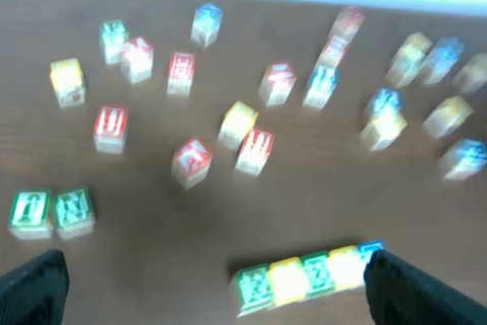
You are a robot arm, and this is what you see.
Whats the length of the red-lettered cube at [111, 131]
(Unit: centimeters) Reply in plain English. Estimated 5 cm.
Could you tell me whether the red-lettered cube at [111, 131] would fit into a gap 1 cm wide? no
